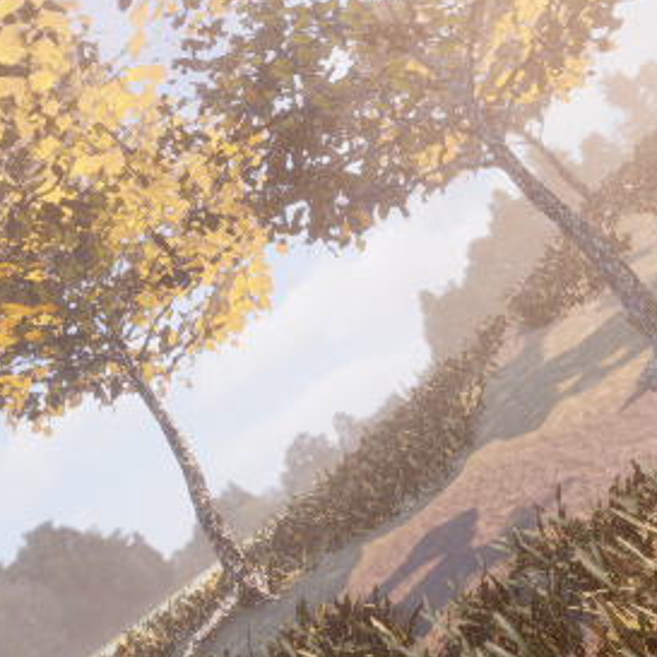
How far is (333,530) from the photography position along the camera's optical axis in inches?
1043

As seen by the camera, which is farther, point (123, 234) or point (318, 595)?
point (123, 234)

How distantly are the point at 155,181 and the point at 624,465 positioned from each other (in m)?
15.8

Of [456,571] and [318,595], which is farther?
[318,595]

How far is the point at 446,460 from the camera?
25857mm

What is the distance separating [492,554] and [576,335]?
12847mm

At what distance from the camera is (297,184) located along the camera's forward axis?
20709mm

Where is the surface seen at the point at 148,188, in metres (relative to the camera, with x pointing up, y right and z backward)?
(4.58, -5.96, -24.47)

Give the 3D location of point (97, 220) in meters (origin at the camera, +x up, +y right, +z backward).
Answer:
(3.64, -7.87, -25.14)

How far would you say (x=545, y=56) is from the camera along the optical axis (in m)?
22.8

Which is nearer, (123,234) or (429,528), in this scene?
(429,528)

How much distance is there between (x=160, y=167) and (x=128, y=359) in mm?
8065

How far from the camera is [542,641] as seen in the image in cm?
1189

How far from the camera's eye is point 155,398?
28795 mm

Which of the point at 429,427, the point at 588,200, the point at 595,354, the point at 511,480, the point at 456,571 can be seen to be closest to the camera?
the point at 456,571

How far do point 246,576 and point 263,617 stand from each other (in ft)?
9.38

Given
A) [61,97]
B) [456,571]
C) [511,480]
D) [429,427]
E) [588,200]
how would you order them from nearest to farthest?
1. [456,571]
2. [511,480]
3. [61,97]
4. [429,427]
5. [588,200]

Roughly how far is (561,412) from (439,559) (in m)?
5.98

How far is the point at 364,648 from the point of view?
16.5 m

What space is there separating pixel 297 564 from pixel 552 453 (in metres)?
9.11

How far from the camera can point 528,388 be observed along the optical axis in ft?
90.3

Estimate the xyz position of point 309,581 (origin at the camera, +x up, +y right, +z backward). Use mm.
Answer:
(-7110, -872, -25109)

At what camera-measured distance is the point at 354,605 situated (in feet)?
64.2
